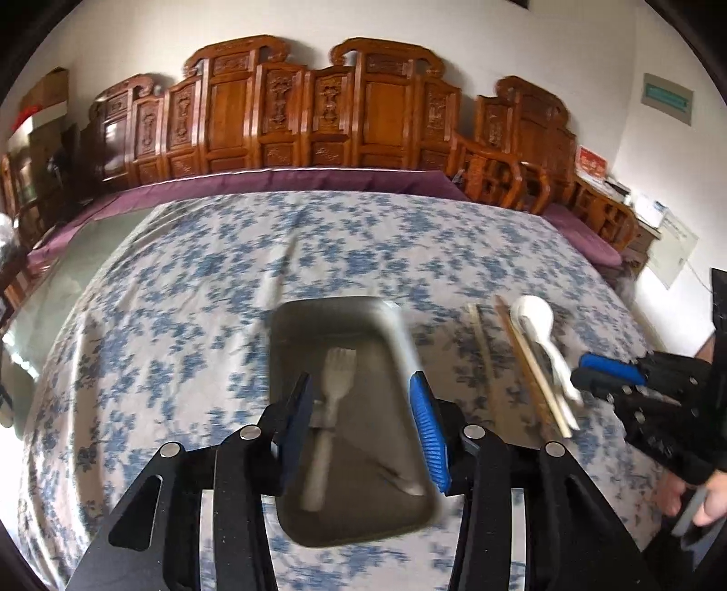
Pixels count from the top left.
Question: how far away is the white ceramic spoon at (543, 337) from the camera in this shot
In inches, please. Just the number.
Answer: 12.3

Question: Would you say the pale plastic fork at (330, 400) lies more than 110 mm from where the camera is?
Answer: yes

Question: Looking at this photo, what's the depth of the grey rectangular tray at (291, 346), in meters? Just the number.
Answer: 0.276

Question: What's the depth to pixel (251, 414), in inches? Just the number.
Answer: 8.9

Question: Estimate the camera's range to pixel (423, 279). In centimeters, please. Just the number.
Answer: 38.8

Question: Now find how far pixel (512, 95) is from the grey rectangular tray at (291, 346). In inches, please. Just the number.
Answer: 60.6

